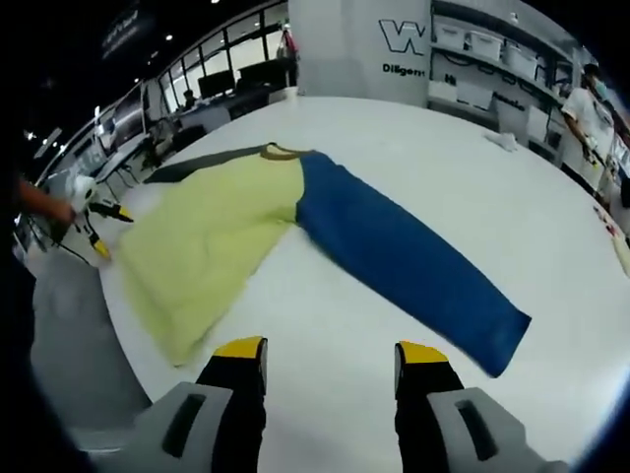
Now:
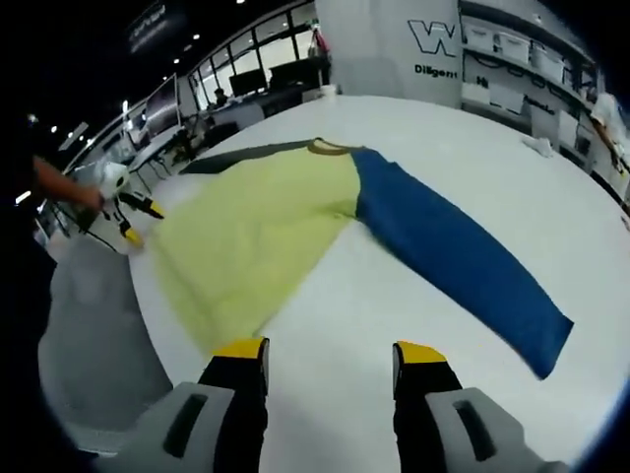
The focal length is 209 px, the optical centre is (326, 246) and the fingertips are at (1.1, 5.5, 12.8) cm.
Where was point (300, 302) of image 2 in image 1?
[241, 307]
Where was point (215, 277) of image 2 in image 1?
[172, 286]
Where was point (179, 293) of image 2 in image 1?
[143, 302]
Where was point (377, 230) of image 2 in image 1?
[315, 234]
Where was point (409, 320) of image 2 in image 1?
[345, 322]
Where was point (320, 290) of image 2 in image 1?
[260, 294]
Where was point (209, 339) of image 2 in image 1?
[171, 346]
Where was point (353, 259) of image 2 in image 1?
[292, 264]
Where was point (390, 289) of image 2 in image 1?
[326, 292]
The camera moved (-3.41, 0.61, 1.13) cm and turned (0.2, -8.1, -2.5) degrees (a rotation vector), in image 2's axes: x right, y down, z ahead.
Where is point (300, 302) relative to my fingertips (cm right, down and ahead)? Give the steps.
Match in image 1: (241, 307)
Lens distortion: too large to triangulate
Depth by eye ≈ 19.0 cm
Right of the camera = (x − centre x) × depth / focal length = (300 − 326) × 19.0 / 209 = -2.4 cm
Down from the camera = (y − centre y) × depth / focal length = (302 − 246) × 19.0 / 209 = 5.1 cm
Offset = (right, down, depth) − fingertips = (-2.4, 5.1, 19.0) − (1.1, 5.5, 12.8) = (-3.5, -0.4, 6.2) cm
Between the fingers? no
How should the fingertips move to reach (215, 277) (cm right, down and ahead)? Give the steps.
Match in image 1: (172, 286)
Lens distortion: too large to triangulate
Depth by eye ≈ 22.1 cm
Right of the camera ≈ -13.3 cm
Down from the camera ≈ 3.7 cm
Offset = (right, down, depth) − fingertips = (-13.3, 3.7, 22.1) − (1.1, 5.5, 12.8) = (-14.4, -1.8, 9.3) cm
Between the fingers? no
